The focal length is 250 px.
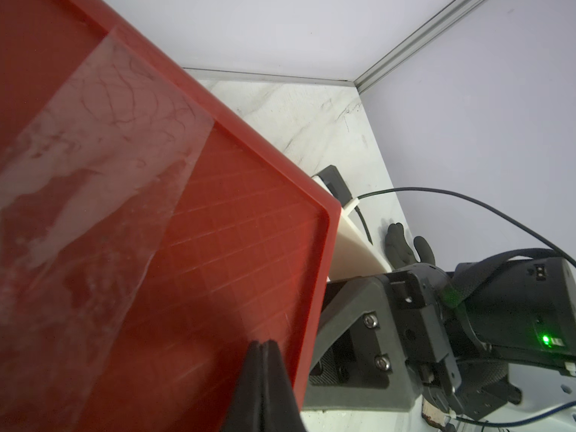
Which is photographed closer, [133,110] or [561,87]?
[133,110]

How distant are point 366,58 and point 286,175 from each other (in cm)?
61.5

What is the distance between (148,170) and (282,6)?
377 millimetres

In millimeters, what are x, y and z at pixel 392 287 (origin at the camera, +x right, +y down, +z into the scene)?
(65, 42, 168)

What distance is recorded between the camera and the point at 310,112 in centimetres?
52.2

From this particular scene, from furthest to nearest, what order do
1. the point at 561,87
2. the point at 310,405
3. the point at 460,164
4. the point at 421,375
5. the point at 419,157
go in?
the point at 419,157 → the point at 460,164 → the point at 561,87 → the point at 421,375 → the point at 310,405

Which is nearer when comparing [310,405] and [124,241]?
[124,241]

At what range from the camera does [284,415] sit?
0.063 m

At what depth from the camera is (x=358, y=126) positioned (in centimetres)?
63.0

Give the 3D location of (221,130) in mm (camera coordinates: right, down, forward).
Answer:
(-30, -35, 108)

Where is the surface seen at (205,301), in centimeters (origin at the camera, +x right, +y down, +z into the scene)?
(-3.0, 2.9, 8.9)

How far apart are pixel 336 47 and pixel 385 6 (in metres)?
0.097

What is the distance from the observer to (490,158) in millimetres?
577

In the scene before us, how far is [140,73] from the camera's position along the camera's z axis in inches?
3.60

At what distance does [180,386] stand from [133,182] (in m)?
0.064

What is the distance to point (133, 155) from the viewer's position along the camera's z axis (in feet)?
0.277

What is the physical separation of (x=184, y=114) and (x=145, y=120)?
0.051 ft

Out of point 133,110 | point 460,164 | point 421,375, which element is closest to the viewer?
point 133,110

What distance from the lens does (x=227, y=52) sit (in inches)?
15.21

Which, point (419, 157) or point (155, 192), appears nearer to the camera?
point (155, 192)

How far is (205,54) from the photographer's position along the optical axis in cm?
37.0

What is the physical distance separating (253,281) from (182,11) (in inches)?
13.21

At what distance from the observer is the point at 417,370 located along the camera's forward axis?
15.9 cm
